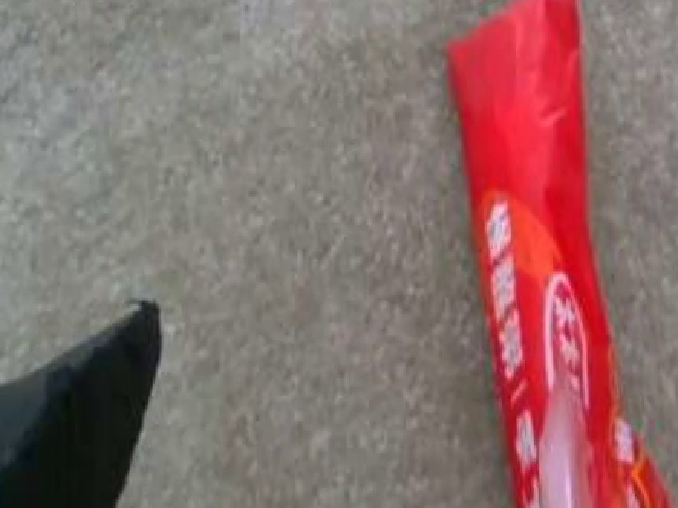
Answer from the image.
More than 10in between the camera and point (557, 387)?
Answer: No
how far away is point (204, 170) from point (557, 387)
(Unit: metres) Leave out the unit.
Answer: 0.131
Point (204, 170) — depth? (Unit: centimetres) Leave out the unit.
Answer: 25.8
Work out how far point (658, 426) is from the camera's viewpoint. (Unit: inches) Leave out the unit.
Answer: 8.9
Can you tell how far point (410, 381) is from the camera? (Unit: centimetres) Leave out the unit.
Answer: 22.4
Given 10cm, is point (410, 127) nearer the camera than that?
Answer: No
